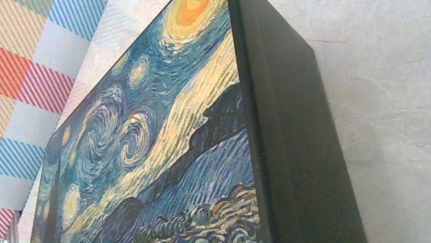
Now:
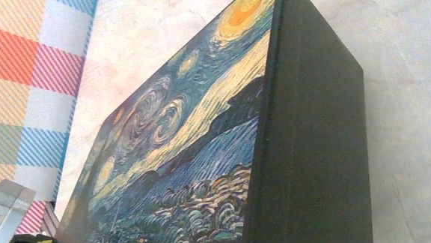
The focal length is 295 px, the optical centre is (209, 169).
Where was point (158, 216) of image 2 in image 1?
moved
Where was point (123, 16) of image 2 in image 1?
[109, 55]
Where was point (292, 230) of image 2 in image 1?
moved
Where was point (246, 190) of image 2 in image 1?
moved
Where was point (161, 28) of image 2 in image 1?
hidden
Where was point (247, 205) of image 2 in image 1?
moved
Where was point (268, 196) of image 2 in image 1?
moved
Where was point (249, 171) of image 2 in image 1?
moved
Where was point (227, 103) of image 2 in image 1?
moved
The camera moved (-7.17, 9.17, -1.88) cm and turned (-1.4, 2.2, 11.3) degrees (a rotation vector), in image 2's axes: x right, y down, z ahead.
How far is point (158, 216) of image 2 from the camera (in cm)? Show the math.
In image 1: it moved, so can't triangulate
Depth by eye ≈ 13.3 cm
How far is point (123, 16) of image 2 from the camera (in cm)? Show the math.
In image 1: (109, 55)
Lens distortion: small
Without the rotation = (109, 55) rotated by (1.4, -2.2, -11.3) degrees = (74, 68)
Shift in y = 68 - 16 = 52 px
Pixels from centre = 68 - 169 = -101 px
Depth = (focal length · move down - pixels from centre · move ahead) / shift = (295 · 9.17 - (-101) · (-1.88)) / 52 = (2705.15 - 189.88) / 52 = 2515.27 / 52 = 48.4 cm
